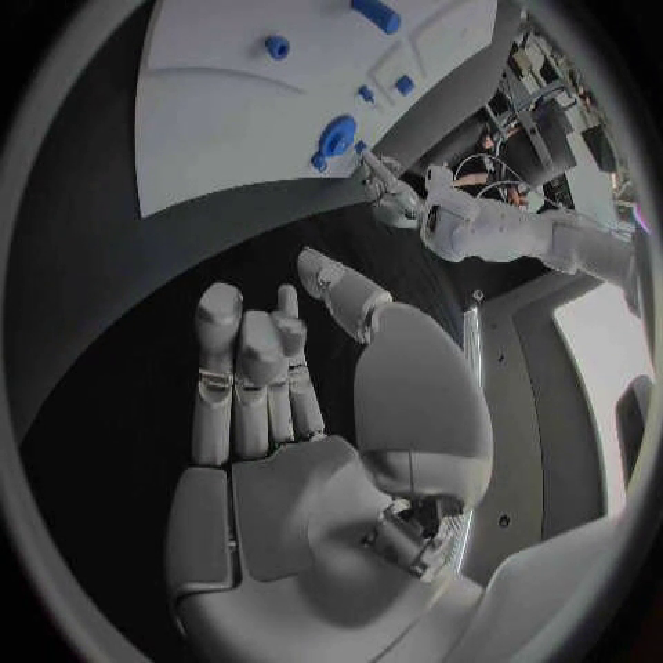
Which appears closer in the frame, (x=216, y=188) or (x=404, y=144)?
(x=216, y=188)

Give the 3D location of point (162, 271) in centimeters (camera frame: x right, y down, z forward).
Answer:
(-22.1, -6.4, 18.6)

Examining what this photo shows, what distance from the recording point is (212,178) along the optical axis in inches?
5.57

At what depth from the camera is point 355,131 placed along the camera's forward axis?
0.678 feet

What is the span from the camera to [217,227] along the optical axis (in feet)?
0.72

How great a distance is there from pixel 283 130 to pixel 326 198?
274mm

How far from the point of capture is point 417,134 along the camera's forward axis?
35.0 cm

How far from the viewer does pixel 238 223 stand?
0.822 feet

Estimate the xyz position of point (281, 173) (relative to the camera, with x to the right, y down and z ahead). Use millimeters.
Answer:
(-62, -173, 215)

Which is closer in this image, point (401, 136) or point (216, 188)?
point (216, 188)

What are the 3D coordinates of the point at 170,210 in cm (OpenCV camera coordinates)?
(-15.9, -9.8, 13.3)

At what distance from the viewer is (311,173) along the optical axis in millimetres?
265

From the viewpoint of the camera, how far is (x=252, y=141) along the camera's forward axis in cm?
13.8

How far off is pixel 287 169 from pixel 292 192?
7.2 centimetres

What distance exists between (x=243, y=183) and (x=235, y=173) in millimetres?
24

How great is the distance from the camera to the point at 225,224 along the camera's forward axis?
229 mm

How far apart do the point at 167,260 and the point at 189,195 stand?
0.09m

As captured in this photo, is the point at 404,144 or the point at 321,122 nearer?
the point at 321,122

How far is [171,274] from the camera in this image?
0.684 feet

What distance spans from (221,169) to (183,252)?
0.11 metres

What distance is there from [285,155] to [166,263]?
18.9 cm
